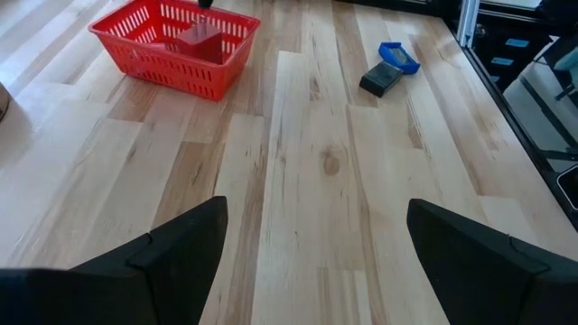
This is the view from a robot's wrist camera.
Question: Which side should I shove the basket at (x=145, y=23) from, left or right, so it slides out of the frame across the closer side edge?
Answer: right

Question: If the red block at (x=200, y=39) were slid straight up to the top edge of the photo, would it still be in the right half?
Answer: no

